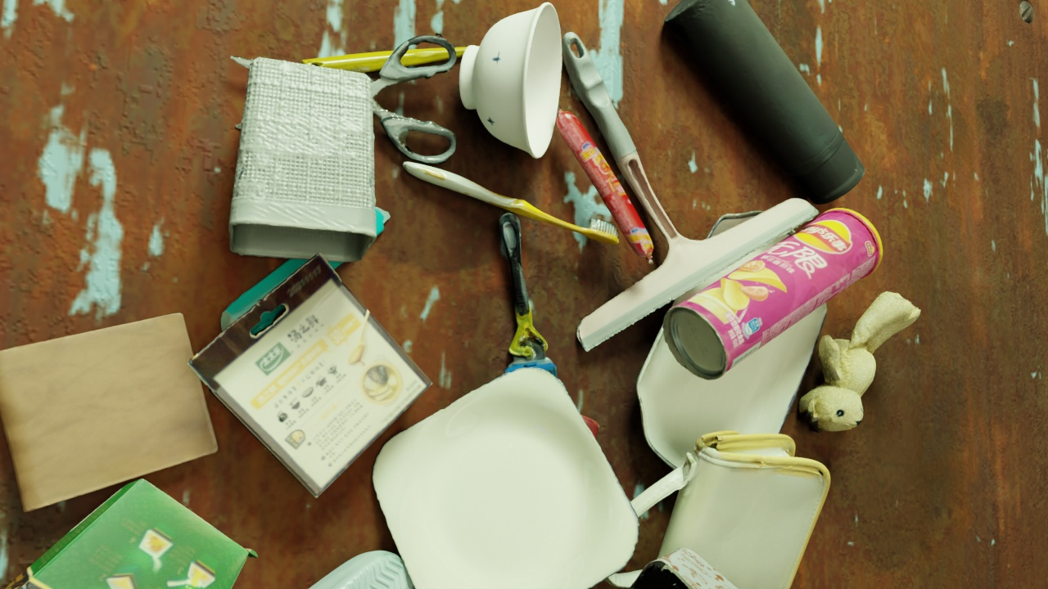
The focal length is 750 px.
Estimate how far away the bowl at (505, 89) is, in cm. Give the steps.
Edges: (546, 1), (534, 158)
Real span parallel to the image plane ≈ 12.5 cm
Span in pixels = √((546 − 534)² + (158 − 1)²) = 157 px
Depth = focal length × real span / span in pixels = 750 × 12.5 / 157 = 59.7 cm
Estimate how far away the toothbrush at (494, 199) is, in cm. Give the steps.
Edges: (404, 168), (617, 236)
Real span parallel to the image plane ≈ 18.3 cm
Span in pixels = √((617 − 404)² + (236 − 168)²) = 224 px
Depth = focal length × real span / span in pixels = 750 × 18.3 / 224 = 61.3 cm
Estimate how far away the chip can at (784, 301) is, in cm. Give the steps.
Edges: (674, 357), (874, 225)
Real span parallel to the image plane ≈ 21.0 cm
Span in pixels = √((874 − 674)² + (357 − 225)²) = 240 px
Depth = focal length × real span / span in pixels = 750 × 21.0 / 240 = 65.6 cm
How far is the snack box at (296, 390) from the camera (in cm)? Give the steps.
Edges: (249, 308), (374, 441)
Real span parallel to the image plane ≈ 12.8 cm
Span in pixels = √((374 − 249)² + (441 − 308)²) = 183 px
Depth = focal length × real span / span in pixels = 750 × 12.8 / 183 = 52.5 cm
